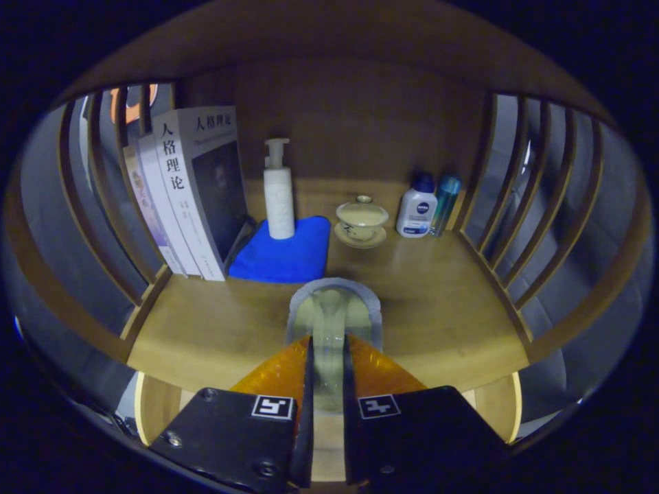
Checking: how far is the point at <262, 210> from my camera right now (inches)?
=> 15 in
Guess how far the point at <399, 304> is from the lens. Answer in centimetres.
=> 27 cm
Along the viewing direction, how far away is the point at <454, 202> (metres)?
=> 0.35 m
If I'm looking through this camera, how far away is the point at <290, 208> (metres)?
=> 0.35 m
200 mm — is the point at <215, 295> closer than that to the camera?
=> no
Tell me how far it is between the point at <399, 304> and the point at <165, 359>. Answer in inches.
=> 12 in
